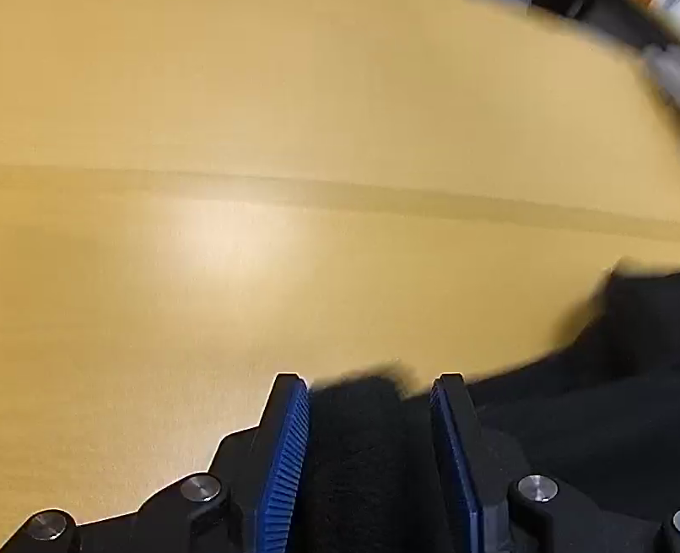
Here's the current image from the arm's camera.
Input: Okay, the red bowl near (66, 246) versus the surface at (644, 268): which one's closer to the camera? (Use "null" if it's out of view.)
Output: null
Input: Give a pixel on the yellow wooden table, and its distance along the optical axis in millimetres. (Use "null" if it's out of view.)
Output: (143, 208), 219 mm
